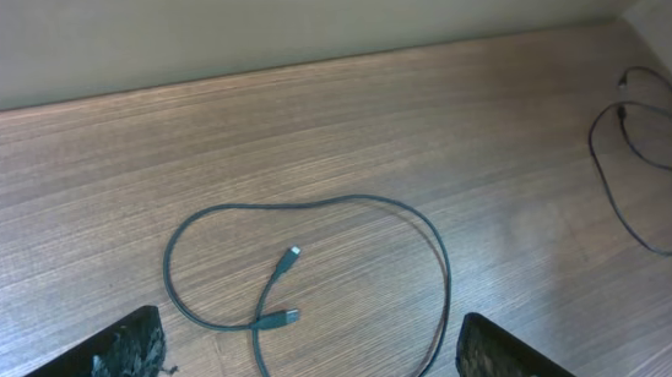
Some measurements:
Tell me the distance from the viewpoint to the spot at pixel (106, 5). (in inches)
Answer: 14 inches
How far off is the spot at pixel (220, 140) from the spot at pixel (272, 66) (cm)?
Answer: 14 centimetres
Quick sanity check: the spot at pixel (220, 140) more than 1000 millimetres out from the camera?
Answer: no
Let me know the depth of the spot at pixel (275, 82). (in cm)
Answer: 50 centimetres
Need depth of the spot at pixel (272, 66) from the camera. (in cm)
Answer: 52 centimetres
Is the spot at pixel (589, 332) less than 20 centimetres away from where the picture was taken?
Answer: no
